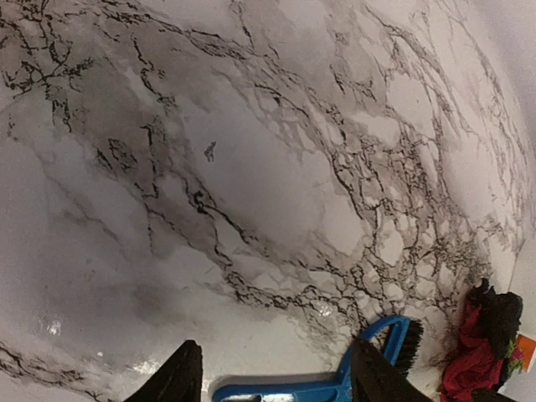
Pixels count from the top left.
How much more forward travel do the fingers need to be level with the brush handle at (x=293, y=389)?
Roughly 16 millimeters
